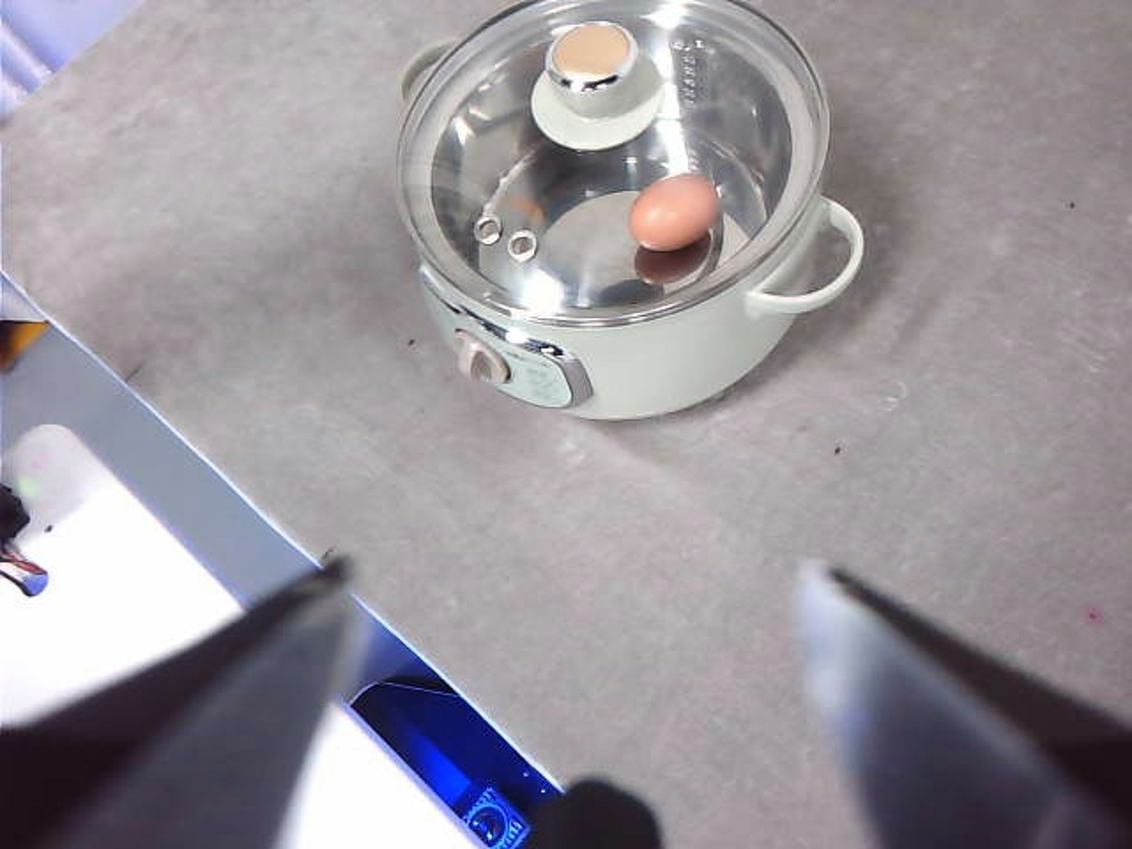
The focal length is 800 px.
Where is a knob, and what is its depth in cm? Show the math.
Position in the image: (481, 363)
Edge pixels: (458, 348), (508, 381)
Apparent size = √((508 − 458)² + (381 − 348)²) = 60 px
True size ≈ 3.5 cm
Depth = focal length × true size ÷ apparent size = 800 × 3.5 ÷ 60 = 46.7 cm
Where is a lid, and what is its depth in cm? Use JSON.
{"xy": [517, 213], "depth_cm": 54.6}
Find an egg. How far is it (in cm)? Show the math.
Position in the image: (674, 213)
Edge pixels: (632, 234), (715, 192)
Apparent size = √((715 − 632)² + (234 − 192)²) = 93 px
True size ≈ 5.3 cm
Depth = focal length × true size ÷ apparent size = 800 × 5.3 ÷ 93 = 45.6 cm
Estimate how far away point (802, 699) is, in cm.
44.0
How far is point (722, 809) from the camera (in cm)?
42.5
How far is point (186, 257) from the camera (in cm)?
62.9
